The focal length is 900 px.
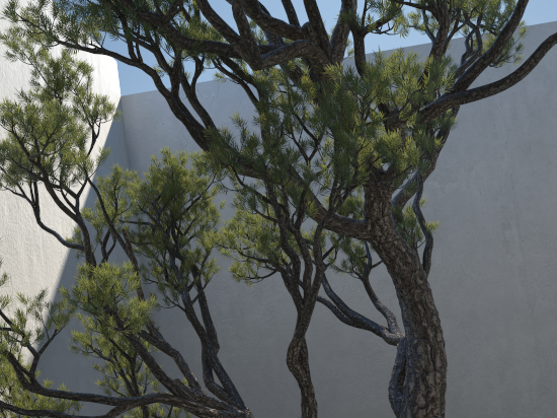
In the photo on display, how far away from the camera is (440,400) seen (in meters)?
2.97

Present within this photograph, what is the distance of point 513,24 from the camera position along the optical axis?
95.8 inches

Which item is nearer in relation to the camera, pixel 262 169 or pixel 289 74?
pixel 262 169

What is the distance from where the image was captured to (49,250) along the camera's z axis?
446 centimetres

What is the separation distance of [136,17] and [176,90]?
0.29 meters

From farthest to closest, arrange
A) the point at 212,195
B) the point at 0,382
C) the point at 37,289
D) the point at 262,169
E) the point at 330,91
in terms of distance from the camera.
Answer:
the point at 37,289 > the point at 212,195 > the point at 0,382 > the point at 330,91 > the point at 262,169

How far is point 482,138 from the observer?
6021mm

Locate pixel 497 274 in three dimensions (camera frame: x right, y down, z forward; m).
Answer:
(1.43, 0.43, 5.90)

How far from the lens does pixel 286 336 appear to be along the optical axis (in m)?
6.02

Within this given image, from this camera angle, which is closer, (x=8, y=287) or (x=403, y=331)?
(x=8, y=287)

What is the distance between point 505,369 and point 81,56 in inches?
132

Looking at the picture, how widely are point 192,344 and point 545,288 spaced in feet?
7.74

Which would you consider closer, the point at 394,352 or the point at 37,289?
the point at 37,289

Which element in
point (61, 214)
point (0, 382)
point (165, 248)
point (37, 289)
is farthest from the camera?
point (61, 214)

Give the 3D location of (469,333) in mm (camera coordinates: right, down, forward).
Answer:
(1251, 815, 5884)

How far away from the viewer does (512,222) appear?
19.5ft

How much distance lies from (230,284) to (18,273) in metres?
2.25

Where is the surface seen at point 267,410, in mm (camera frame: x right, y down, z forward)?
(-71, 1360, 5976)

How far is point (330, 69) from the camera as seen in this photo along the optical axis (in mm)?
2304

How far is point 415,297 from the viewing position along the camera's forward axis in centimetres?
311

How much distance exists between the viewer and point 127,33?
2.56 m

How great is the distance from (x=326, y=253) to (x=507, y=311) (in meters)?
2.43

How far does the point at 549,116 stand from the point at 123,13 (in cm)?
407
